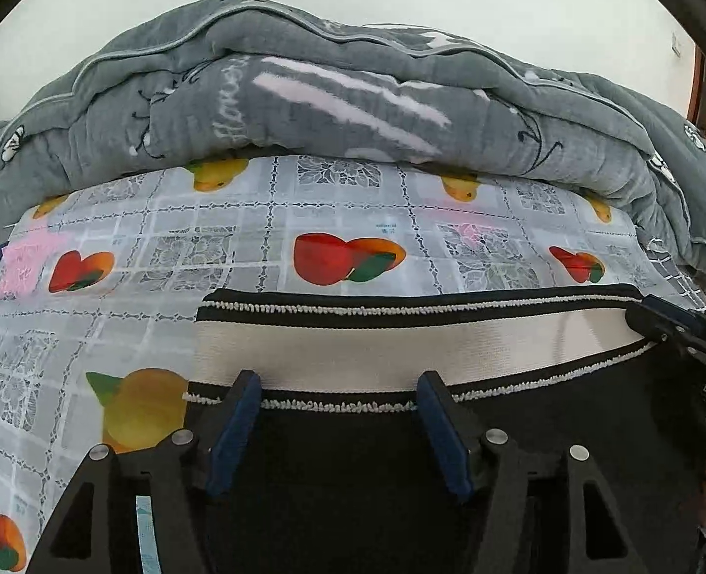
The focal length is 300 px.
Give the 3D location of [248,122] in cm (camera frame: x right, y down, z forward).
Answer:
(-9.3, -15.0, 23.6)

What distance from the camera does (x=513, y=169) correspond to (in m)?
0.29

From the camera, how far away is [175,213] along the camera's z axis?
0.23 m

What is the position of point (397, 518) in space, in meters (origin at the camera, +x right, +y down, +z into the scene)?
(0.017, 0.083, 0.086)

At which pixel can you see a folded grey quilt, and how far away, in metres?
(334, 100), 0.226 metres

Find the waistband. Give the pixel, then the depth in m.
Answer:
(394, 347), 0.130 m

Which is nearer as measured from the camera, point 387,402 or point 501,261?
point 387,402

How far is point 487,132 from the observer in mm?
252

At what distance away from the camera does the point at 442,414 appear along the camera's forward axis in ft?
0.28

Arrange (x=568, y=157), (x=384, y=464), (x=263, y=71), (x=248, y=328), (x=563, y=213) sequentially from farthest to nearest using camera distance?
(x=563, y=213), (x=568, y=157), (x=263, y=71), (x=248, y=328), (x=384, y=464)

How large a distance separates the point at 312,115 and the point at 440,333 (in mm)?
209

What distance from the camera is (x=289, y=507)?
3.39 inches

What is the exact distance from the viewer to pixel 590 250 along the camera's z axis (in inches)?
10.85

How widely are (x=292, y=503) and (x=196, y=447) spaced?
1.83 inches

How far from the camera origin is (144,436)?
107mm

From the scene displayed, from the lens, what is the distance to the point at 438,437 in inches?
3.37

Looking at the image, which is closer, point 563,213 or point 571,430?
point 571,430

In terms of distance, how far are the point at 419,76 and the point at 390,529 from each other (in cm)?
33.7

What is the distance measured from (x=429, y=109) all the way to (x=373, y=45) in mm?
93

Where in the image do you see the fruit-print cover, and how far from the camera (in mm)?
[255,233], 228 mm

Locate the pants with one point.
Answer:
(354, 490)
